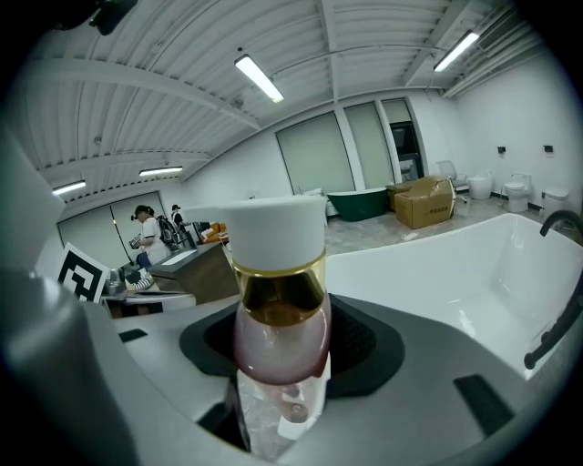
- Estimate how far from the lens the spot at 231,166 is. [feet] Digits only.
= 12.0
- Estimate depth: the spot at 362,215. [feet] Digits only.
= 8.4
- Camera distance of the spot at 366,115? [feet] Digits only.
= 7.8
- In terms of distance to the camera, which is greater: the spot at 182,176 or the spot at 300,165?
= spot at 182,176
- Looking at this photo, what's the depth of the spot at 345,109? [feet] Digits only.
= 8.0
- Can you measure the spot at 362,215 to the spot at 410,156? [feet] Digits only.
= 6.8
- Find the depth of the spot at 410,156. [feet] Digits only.
= 8.0
- How far off is the spot at 182,176 from the spot at 231,166? [feet] Digits only.
= 7.6
